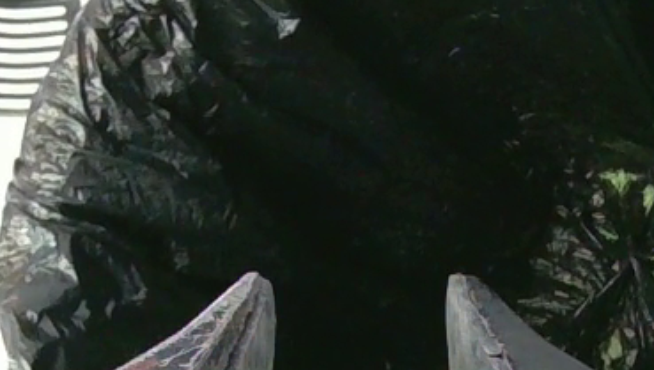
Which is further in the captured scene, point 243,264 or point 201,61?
point 243,264

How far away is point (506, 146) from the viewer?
14.54 inches

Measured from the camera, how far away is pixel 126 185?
0.245 m

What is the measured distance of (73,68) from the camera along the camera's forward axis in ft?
0.782

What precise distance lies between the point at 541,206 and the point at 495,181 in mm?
47

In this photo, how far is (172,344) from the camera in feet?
0.353

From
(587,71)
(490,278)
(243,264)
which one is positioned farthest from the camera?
(490,278)

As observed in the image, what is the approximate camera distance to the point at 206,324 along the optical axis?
0.377ft

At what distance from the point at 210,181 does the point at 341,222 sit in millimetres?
72

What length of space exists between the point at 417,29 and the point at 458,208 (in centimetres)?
10.0

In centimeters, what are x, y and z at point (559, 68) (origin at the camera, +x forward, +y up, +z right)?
(31.1, 4.8, 9.6)

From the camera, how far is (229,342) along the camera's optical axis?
10.8 cm

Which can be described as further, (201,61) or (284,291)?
(284,291)

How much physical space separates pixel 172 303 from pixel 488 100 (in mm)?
164

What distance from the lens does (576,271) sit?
40.1 centimetres

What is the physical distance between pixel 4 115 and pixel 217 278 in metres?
0.334

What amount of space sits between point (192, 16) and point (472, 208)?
17.2 cm

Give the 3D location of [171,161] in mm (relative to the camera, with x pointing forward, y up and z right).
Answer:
(255, 8, -50)

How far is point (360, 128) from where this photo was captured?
29.1 cm

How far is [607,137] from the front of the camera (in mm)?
374

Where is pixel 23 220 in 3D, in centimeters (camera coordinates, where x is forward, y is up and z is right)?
(23.4, -1.1, -8.9)

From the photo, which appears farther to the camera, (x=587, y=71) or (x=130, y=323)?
(x=587, y=71)

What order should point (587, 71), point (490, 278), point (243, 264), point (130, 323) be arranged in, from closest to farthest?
point (130, 323), point (243, 264), point (587, 71), point (490, 278)
